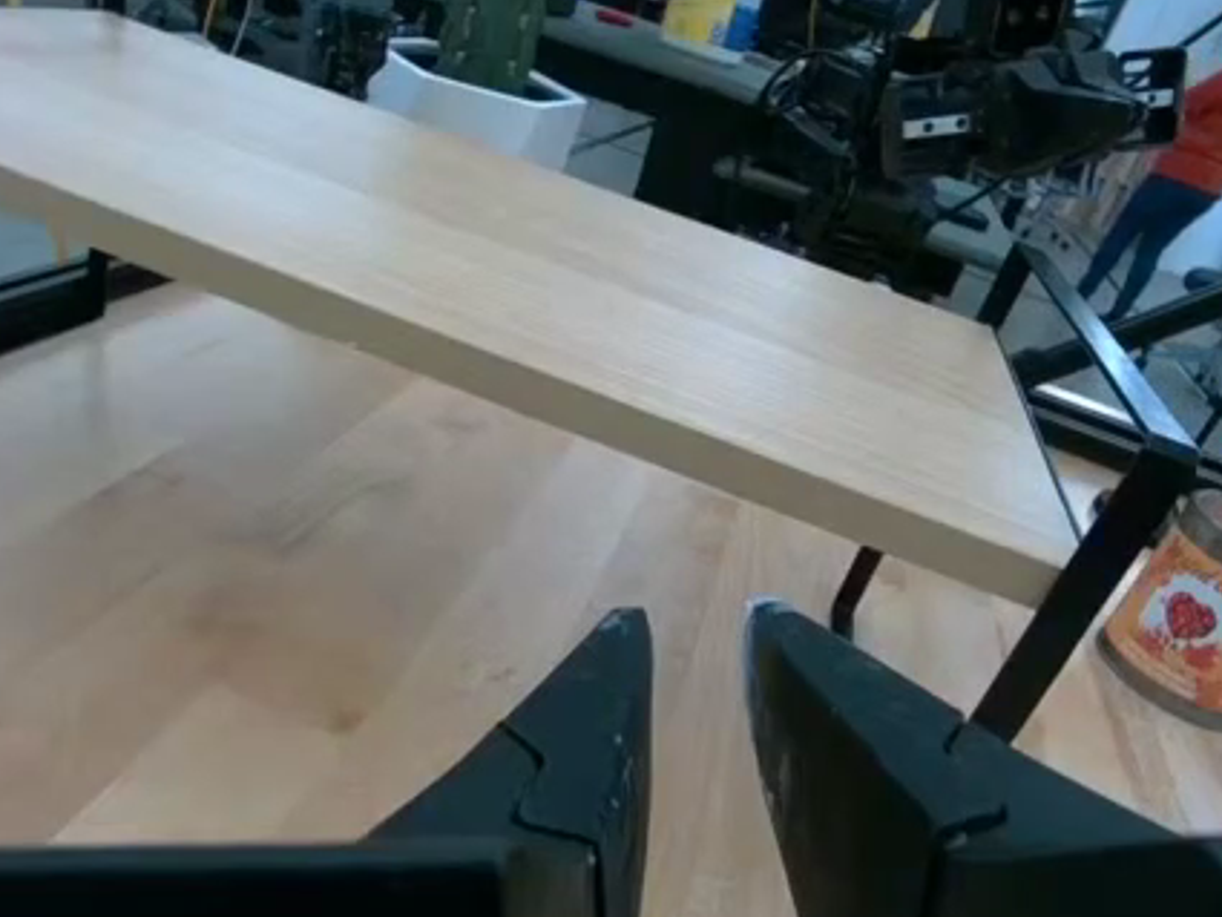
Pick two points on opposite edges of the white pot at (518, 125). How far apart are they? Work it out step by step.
Real size: about 12.9 cm
Edge pixels: (385, 63), (577, 133)
Size in the image = sqrt((577 - 385)^2 + (133 - 63)^2) = 204 px
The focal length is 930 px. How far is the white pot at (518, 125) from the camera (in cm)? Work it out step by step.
Distance = focal length * real size / size in the image = 930 * 12.9 / 204 = 58.8 cm
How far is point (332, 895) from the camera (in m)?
0.035
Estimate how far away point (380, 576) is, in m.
0.358
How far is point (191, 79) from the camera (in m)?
0.340
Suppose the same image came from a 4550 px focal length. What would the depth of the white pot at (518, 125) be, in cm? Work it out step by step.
Distance = focal length * real size / size in the image = 4550 * 12.9 / 204 = 287.7 cm
